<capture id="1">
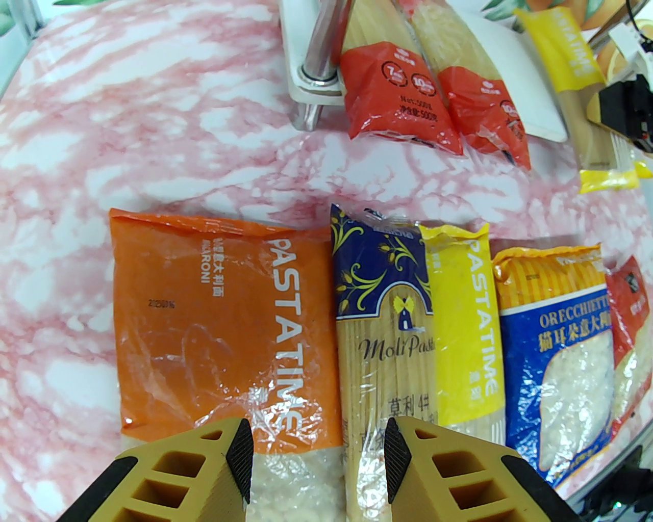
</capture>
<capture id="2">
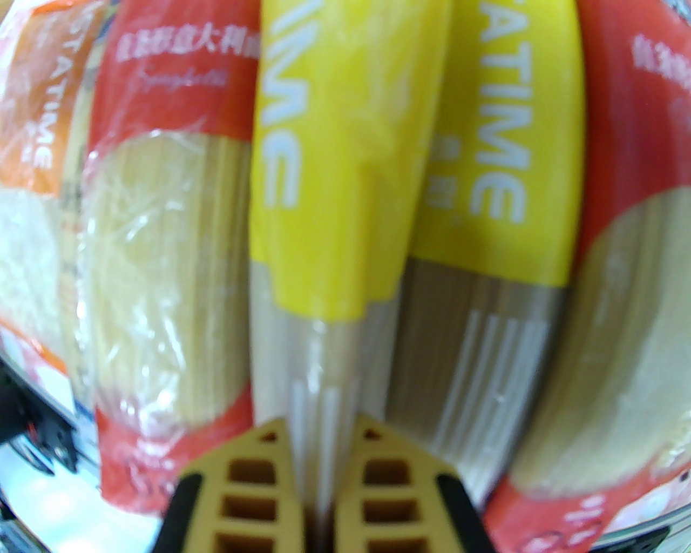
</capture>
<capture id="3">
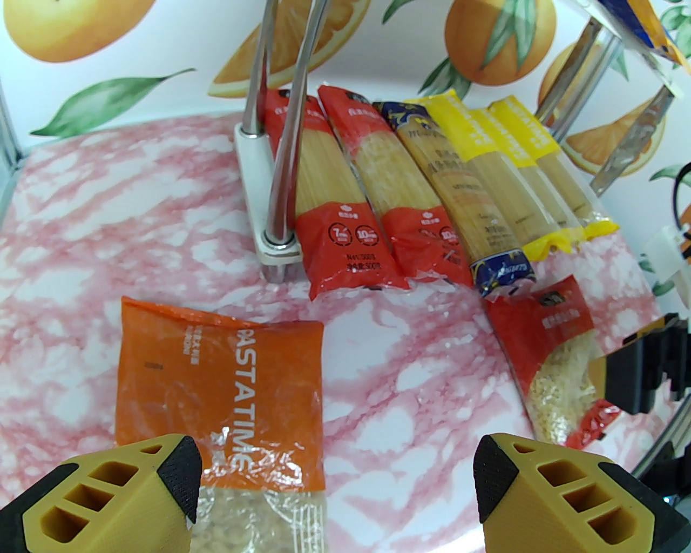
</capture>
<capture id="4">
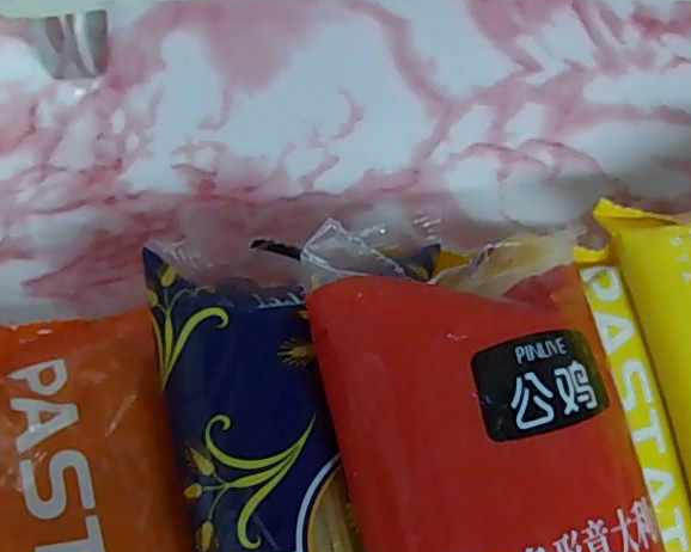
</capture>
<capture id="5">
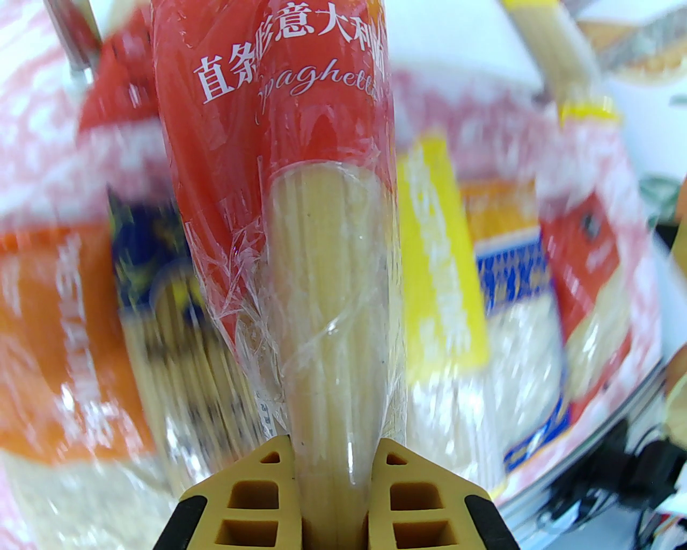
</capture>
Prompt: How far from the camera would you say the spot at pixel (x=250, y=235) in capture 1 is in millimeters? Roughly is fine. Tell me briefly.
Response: Approximately 218 mm.

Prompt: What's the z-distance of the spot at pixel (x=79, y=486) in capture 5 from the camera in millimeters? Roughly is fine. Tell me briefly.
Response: 152 mm or so.

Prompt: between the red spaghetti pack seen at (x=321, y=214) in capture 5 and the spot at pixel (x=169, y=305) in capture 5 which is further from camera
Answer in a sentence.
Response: The spot at pixel (x=169, y=305) in capture 5, it's more distant.

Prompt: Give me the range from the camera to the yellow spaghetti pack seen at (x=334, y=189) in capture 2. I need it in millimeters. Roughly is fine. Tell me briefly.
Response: Estimated at 55 mm.

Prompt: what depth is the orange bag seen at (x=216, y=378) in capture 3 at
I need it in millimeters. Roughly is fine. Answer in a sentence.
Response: Its depth is about 257 mm.

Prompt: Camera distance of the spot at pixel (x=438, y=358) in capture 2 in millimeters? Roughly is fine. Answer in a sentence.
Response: It's 101 mm away.

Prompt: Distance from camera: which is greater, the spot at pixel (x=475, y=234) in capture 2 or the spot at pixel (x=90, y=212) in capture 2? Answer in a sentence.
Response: The more distant is the spot at pixel (x=90, y=212) in capture 2.

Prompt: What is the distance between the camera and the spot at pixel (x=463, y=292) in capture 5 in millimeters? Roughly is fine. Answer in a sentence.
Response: The camera is 209 mm from the spot at pixel (x=463, y=292) in capture 5.

